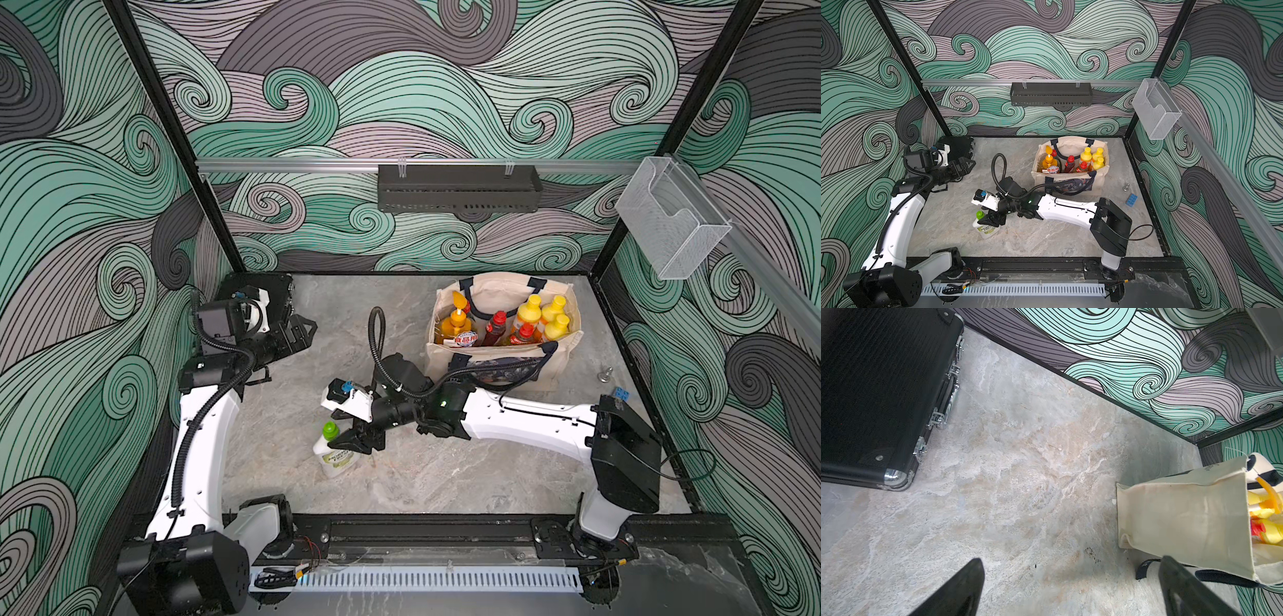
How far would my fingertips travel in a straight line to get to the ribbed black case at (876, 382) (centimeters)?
about 32.1 cm
